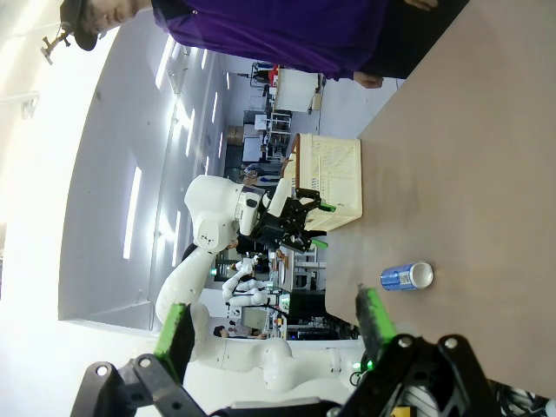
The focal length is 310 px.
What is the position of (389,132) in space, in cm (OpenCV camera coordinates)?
(28.8, -21.0, 74.7)

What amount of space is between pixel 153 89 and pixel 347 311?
3392mm

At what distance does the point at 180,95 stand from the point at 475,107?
438.7 centimetres

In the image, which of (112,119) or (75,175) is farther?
(112,119)

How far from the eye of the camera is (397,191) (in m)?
0.70

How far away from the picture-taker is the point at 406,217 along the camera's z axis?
654mm

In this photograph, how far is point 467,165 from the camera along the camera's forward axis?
0.44m

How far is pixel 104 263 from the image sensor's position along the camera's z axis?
2.49 m

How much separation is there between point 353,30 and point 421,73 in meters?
0.20

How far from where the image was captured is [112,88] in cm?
234.3

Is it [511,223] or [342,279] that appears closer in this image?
[511,223]

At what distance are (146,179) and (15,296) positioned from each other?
2073mm

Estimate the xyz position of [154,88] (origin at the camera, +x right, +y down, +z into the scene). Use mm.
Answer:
(-1479, -1508, 3313)

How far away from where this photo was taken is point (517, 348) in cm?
29.4

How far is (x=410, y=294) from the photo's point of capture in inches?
23.76

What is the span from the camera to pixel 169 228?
13.821 ft

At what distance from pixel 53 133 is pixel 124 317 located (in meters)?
1.97

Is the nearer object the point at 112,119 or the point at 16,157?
the point at 16,157

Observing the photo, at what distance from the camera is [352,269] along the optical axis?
97.3 cm

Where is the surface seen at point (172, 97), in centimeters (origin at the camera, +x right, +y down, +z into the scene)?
(-147.4, -162.9, 397.4)

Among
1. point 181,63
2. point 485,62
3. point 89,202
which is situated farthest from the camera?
point 181,63

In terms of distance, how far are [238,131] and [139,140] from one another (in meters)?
2.11

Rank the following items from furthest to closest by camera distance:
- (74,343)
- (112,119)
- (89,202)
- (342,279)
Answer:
(112,119) → (89,202) → (74,343) → (342,279)
